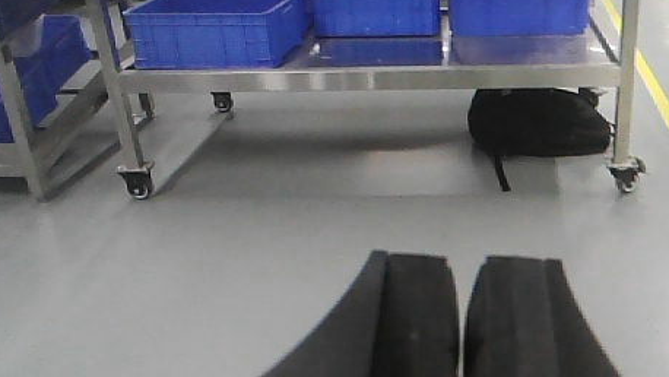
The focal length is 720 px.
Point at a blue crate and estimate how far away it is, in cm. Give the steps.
Location: (497, 2)
Opposite edges: (450, 1), (589, 1)
Size in the image = 589 − 450 = 139 px
True size ≈ 45.4 cm
Distance from the camera = focal length × true size ÷ size in the image = 720 × 45.4 ÷ 139 = 235.2 cm
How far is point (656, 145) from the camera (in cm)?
244.7
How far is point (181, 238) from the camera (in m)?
2.011
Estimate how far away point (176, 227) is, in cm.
206.5
